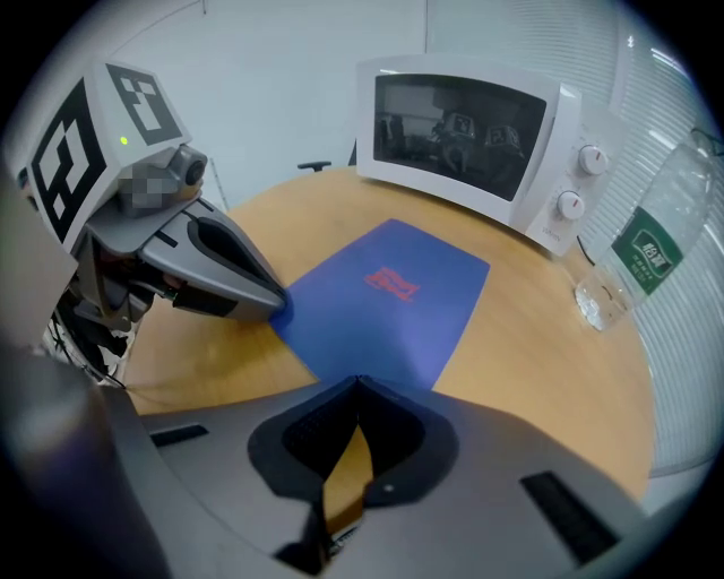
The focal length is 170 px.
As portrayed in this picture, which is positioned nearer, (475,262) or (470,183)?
(475,262)

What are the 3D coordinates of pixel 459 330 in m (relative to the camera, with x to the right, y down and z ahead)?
(0.082, 0.032, 0.128)

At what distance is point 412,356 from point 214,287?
0.437 ft

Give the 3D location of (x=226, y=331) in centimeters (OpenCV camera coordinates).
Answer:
(-12.0, 3.6, 12.8)

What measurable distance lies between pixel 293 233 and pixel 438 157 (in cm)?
26.3

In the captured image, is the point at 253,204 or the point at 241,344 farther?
the point at 253,204

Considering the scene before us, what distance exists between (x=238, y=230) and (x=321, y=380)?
13.8 cm

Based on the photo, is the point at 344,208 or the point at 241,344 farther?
the point at 344,208

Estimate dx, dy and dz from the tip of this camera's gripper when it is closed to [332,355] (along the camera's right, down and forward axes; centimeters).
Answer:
(-1.5, -0.4, 1.8)

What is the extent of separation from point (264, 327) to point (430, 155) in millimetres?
342

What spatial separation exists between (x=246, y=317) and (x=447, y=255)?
0.211 metres

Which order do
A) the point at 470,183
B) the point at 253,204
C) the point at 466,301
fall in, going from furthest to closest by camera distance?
the point at 253,204
the point at 470,183
the point at 466,301

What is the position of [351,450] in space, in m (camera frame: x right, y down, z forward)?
(-0.007, 0.117, 0.099)

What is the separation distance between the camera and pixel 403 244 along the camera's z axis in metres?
0.202

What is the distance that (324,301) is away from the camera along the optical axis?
14.9 centimetres

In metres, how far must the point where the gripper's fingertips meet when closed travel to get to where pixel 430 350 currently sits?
0.061

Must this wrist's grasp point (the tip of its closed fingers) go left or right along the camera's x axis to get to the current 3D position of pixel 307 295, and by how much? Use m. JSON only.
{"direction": "left", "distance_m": 0.043}

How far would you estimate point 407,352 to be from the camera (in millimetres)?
119

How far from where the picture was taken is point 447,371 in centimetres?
10.9

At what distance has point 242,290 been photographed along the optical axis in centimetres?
9.3

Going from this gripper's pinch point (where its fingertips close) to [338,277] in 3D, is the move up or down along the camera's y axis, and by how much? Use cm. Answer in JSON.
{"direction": "up", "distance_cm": 6.7}

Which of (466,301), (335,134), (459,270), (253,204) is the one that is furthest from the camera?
(335,134)

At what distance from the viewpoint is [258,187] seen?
41.26 inches

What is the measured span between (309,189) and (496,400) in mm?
450

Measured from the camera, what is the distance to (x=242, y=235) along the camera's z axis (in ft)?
0.396

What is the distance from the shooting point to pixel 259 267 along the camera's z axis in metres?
0.122

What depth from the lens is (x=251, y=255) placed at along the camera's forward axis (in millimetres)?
120
